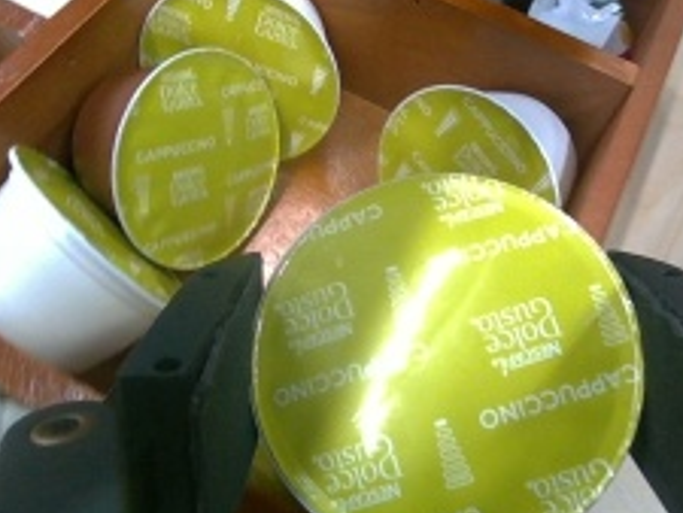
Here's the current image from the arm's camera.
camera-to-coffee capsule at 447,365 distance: 7.6 cm.
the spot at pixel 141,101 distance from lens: 14.2 cm.
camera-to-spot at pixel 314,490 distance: 7.4 cm.
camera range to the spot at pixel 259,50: 16.9 cm.
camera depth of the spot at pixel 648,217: 20.2 cm.
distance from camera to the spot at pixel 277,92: 17.7 cm.
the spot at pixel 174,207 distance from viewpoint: 15.5 cm.
